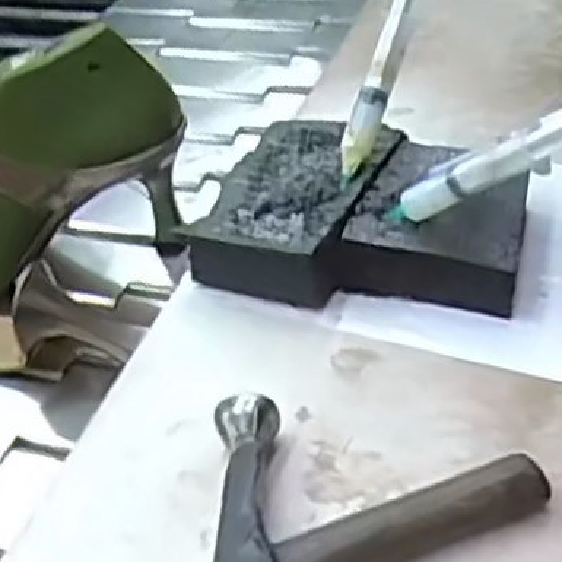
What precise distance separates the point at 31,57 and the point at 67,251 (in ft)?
0.544

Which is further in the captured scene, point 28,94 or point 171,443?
point 28,94

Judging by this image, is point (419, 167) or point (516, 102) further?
point (516, 102)

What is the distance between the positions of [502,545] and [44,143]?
34.5 centimetres

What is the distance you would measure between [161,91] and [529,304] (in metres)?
0.247

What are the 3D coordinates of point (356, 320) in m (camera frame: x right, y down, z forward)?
(0.038, 0.019, 0.502)

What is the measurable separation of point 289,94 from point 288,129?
0.733 ft

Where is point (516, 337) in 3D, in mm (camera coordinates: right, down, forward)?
(112, 27, 479)

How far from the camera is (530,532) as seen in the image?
39.3cm

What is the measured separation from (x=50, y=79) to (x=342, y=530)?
320 mm

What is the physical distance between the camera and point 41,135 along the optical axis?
0.582 metres

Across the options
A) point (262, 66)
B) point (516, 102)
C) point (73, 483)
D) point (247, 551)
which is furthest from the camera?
point (262, 66)

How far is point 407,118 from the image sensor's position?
651mm

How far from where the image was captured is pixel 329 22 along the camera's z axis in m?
0.947

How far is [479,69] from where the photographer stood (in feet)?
2.200

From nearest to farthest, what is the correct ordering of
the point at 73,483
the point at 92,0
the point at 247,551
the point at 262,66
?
the point at 247,551, the point at 73,483, the point at 262,66, the point at 92,0

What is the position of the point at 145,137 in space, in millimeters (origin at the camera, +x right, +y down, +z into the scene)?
(-78, -82, 581)

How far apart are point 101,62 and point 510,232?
250mm

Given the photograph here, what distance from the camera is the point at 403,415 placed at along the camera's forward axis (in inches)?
17.70

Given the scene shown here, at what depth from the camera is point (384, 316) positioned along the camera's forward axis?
502 millimetres

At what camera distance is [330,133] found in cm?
58.2

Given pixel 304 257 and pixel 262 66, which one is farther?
pixel 262 66

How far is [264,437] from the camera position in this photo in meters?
0.429
